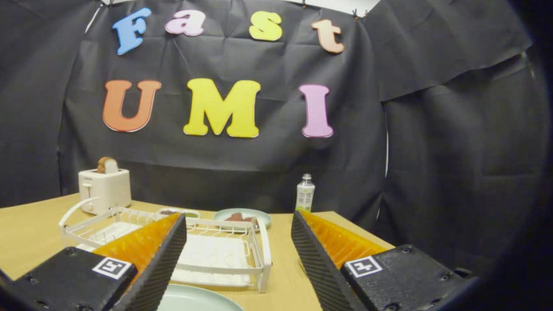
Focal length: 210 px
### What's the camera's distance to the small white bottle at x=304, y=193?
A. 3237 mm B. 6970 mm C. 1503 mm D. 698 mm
D

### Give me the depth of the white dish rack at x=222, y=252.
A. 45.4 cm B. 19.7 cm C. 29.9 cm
A

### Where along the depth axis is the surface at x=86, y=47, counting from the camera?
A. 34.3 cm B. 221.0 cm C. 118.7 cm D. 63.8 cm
D

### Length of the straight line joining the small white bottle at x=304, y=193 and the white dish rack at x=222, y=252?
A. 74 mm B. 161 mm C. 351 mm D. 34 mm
C

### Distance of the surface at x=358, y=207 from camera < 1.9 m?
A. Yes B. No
A

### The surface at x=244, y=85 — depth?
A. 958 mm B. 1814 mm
A

